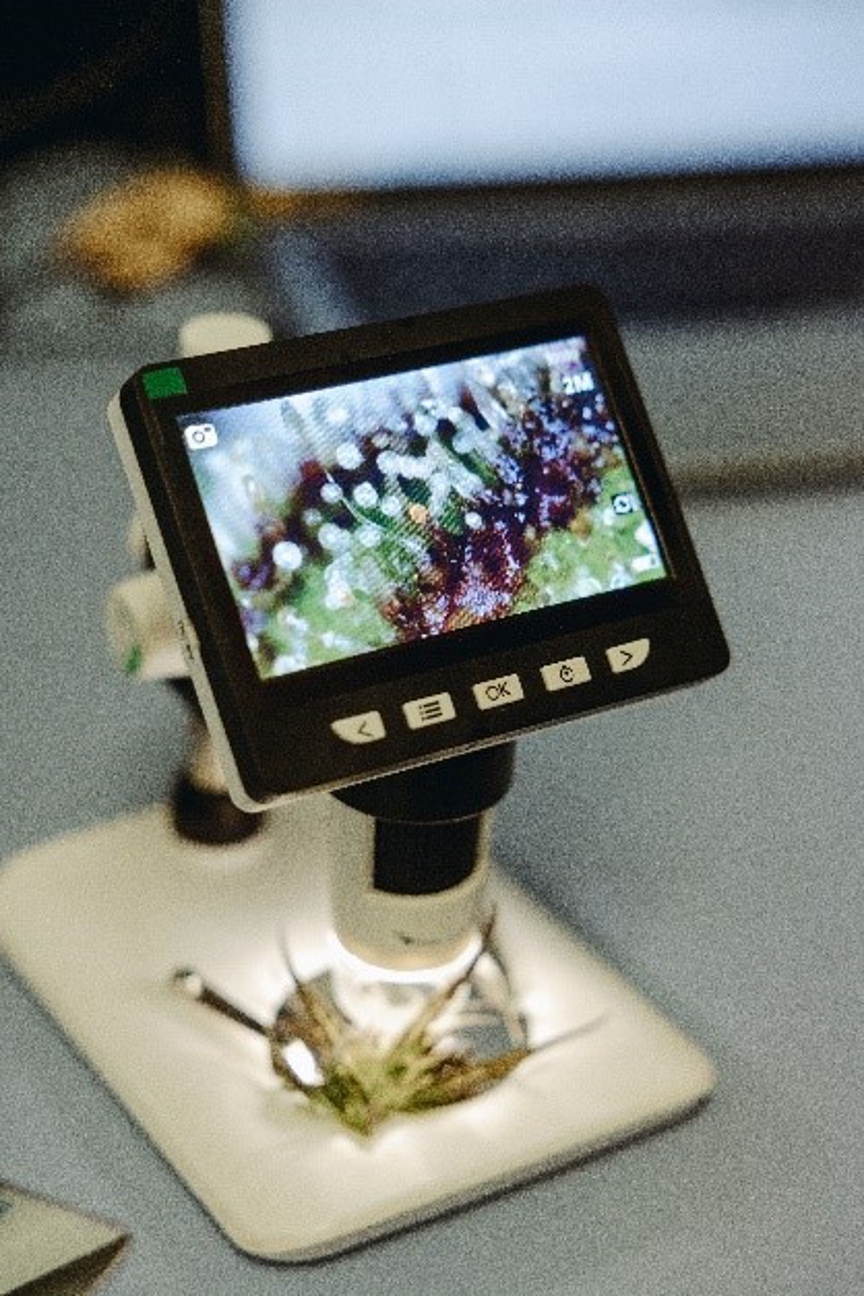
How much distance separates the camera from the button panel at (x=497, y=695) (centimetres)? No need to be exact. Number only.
51
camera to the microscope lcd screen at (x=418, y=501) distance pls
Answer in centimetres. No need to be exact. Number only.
52
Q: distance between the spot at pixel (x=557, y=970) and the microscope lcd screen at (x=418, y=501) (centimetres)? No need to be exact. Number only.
12
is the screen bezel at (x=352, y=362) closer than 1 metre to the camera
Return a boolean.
True
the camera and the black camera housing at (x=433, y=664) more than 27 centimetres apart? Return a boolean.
True
